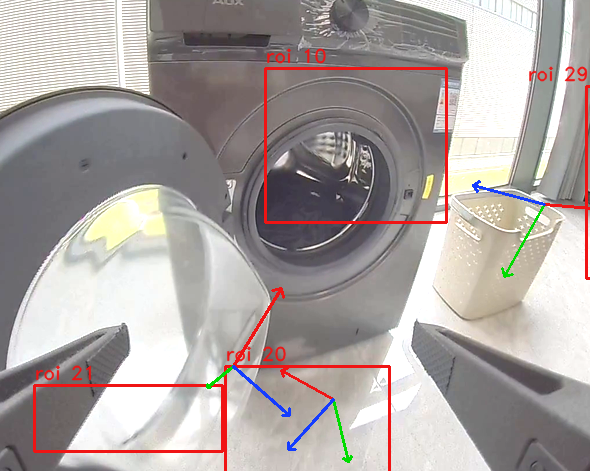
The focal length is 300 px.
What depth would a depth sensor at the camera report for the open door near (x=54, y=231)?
158 mm
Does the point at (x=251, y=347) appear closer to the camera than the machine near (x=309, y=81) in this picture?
Yes
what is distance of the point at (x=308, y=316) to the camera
700 mm
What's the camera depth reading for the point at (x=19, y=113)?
126 mm
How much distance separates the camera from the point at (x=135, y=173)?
222 mm
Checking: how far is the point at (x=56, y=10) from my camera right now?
610 mm
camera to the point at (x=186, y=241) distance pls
275 mm
